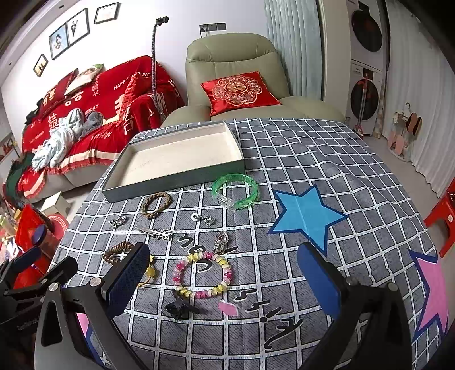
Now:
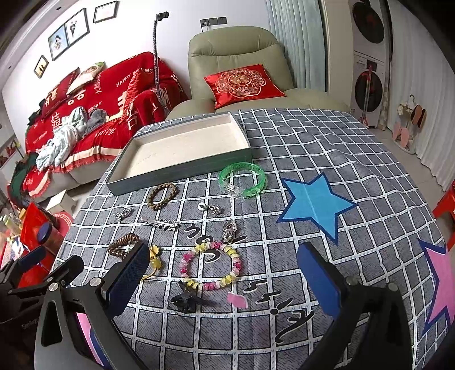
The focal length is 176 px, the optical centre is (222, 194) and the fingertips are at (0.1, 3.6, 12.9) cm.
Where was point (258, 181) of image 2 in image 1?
[251, 192]
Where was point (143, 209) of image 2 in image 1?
[137, 217]
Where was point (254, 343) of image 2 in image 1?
[244, 349]
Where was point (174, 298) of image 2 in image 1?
[167, 306]
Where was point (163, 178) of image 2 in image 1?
[158, 187]
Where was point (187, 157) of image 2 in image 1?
[181, 167]
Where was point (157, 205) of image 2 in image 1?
[152, 214]
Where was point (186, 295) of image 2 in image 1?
[179, 302]
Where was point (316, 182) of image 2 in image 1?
[307, 194]
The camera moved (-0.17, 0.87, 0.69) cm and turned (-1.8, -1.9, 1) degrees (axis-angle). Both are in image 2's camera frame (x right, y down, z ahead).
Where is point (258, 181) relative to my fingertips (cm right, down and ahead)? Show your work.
Match in image 1: (251, 192)
Lens distortion: small
Without the rotation = (251, 192) rotated by (1.8, 1.9, -1) degrees = (257, 186)
Disparity in y = 186 - 181 = 5 px, too small to triangulate
Depth by eye ≈ 28.1 cm
Right of the camera ≈ 5.9 cm
Down from the camera ≈ -2.2 cm
From the fingertips = (right, down, depth) - fingertips = (5.9, -2.2, 28.1) - (0.1, 3.6, 12.9) = (5.8, -5.8, 15.2) cm
Is that point where the fingertips would close? no
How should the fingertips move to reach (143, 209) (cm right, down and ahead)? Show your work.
Match in image 1: (137, 217)
Lens distortion: small
Without the rotation = (137, 217) rotated by (1.8, 1.9, -1) degrees = (145, 212)
Disparity in y = 212 - 209 = 3 px, too small to triangulate
Depth by eye ≈ 27.8 cm
Right of the camera ≈ -13.6 cm
Down from the camera ≈ 2.6 cm
From the fingertips = (right, down, depth) - fingertips = (-13.6, 2.6, 27.8) - (0.1, 3.6, 12.9) = (-13.7, -1.0, 14.9) cm
Is that point where the fingertips would close? no
